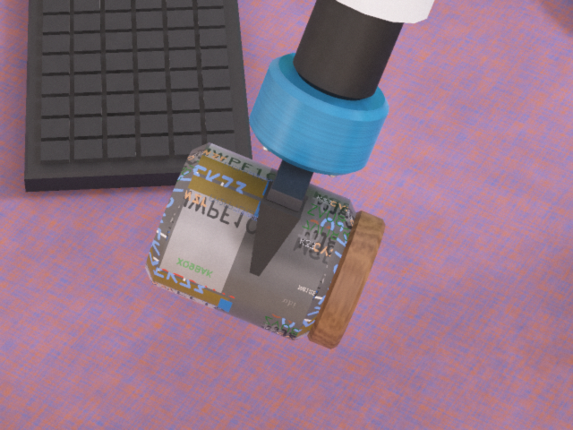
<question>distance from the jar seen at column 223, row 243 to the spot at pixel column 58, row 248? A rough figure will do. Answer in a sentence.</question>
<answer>distance from the jar seen at column 223, row 243 to the spot at pixel column 58, row 248 is roughly 214mm</answer>
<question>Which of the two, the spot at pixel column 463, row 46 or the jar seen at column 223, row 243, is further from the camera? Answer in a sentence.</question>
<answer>Between the jar seen at column 223, row 243 and the spot at pixel column 463, row 46, the one that lies farther from the camera is the spot at pixel column 463, row 46.</answer>
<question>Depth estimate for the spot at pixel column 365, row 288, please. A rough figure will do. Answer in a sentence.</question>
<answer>The camera sees the spot at pixel column 365, row 288 at a depth of 1082mm.</answer>
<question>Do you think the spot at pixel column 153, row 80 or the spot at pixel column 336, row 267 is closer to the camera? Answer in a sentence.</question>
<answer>Looking at the spot at pixel column 153, row 80 and the spot at pixel column 336, row 267, the camera sits closer to the spot at pixel column 336, row 267.</answer>
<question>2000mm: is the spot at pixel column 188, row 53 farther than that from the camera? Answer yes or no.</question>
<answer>no</answer>
